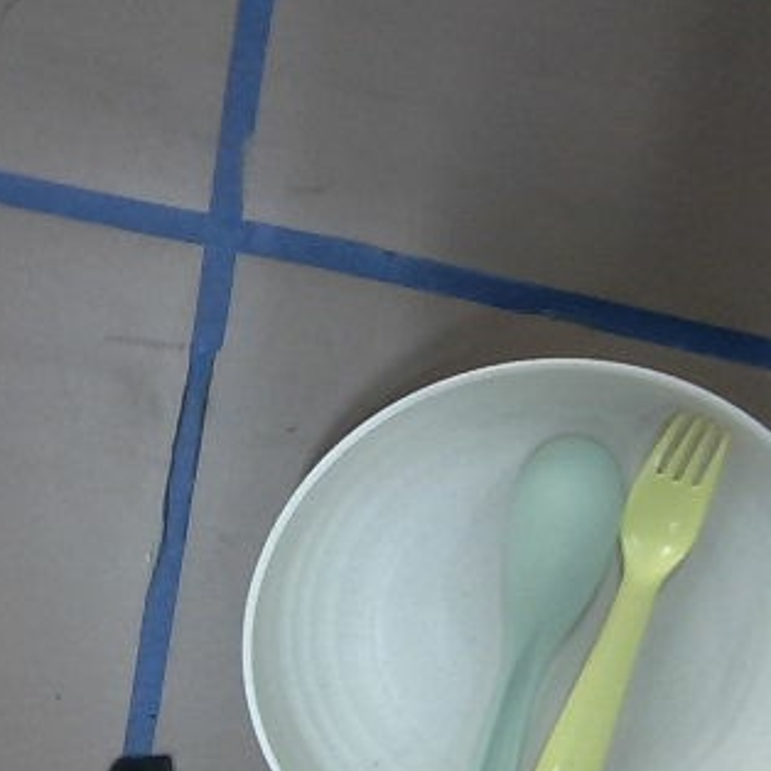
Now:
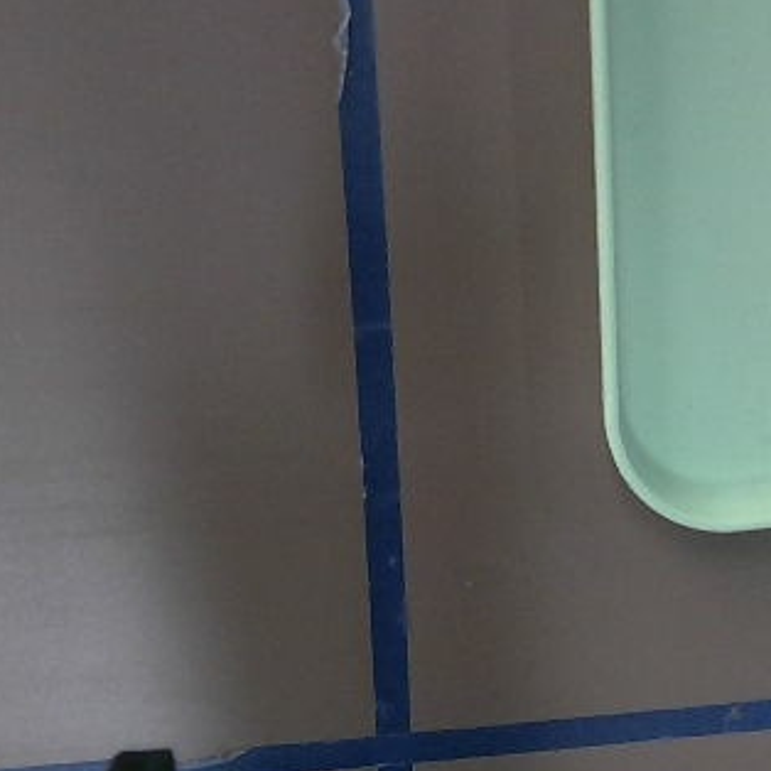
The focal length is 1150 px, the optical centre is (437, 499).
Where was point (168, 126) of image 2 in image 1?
out of view
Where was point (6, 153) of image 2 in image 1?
out of view
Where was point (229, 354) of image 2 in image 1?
out of view
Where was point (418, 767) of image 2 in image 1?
out of view
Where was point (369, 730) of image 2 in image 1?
out of view
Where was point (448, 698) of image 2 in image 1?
out of view
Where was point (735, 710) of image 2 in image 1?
out of view
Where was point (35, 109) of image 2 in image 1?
out of view
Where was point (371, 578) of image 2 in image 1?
out of view
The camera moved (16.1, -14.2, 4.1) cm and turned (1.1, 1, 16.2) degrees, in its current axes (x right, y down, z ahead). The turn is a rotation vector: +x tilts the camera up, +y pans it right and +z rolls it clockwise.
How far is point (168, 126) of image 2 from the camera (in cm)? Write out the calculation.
Match in image 1: out of view, so can't triangulate
Depth by eye ~ 27.6 cm
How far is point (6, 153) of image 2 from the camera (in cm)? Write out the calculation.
Match in image 1: out of view, so can't triangulate
Depth by eye ~ 27.3 cm
